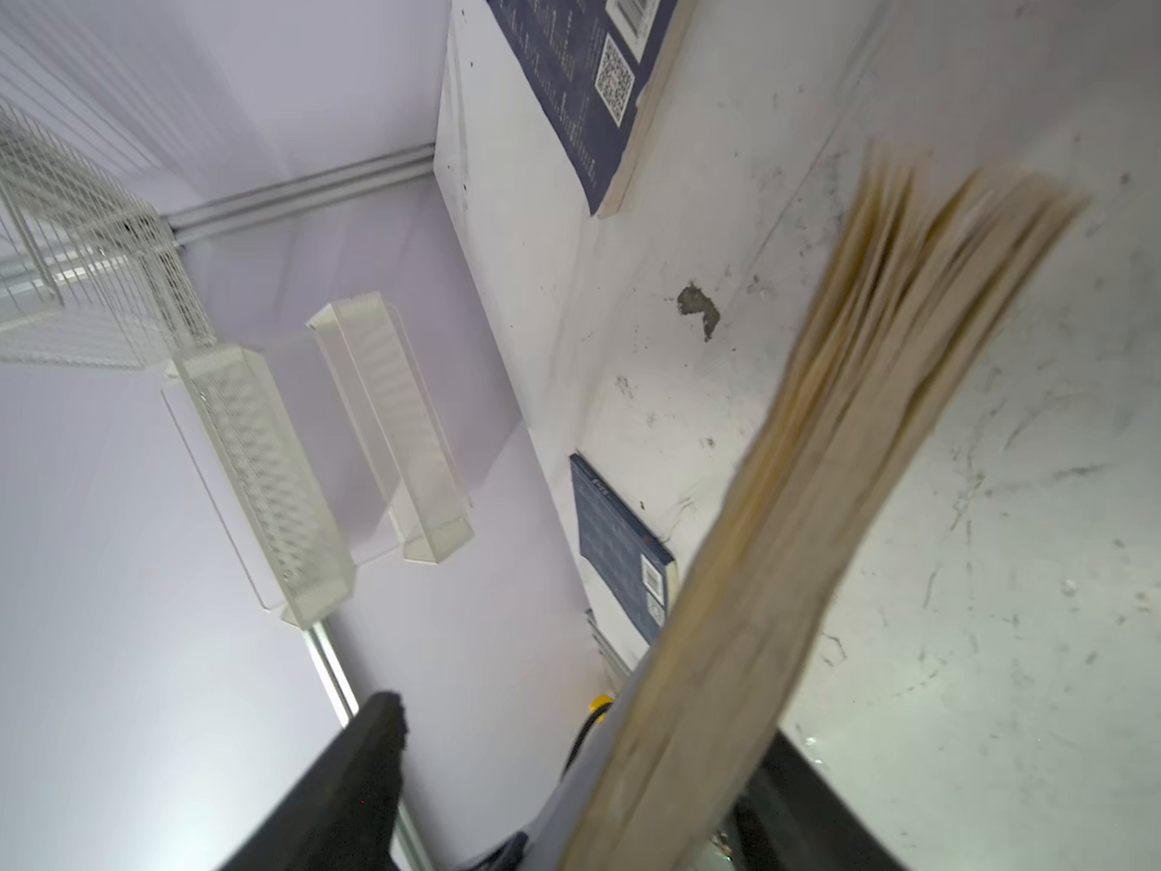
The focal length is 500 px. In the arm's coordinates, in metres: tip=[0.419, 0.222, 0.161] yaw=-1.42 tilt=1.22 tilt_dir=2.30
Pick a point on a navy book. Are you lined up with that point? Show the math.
Navy book: at (633, 561)
Going straight down, the gripper lands at: (1060, 442)
Error right in the image ≈ -0.099 m
Error up in the image ≈ -0.336 m
Image right, in the arm's axes = (cos(yaw), sin(yaw)) = (cos(-1.42), sin(-1.42)) = (0.150, -0.989)
Image up, in the arm's axes = (-sin(yaw), cos(yaw)) = (0.989, 0.150)
Move = error right × image right + error up × image up = -0.099 × (0.150, -0.989) + (-0.336) × (0.989, 0.150) = (-0.347, 0.048) m
Target = tip + move = (0.419, 0.222) + (-0.347, 0.048) = (0.072, 0.270) m
Length of the move = √((-0.347)² + 0.048²) = 0.350 m
Lined up (within 0.02 m)? 0.350 ≥ 0.02, so no
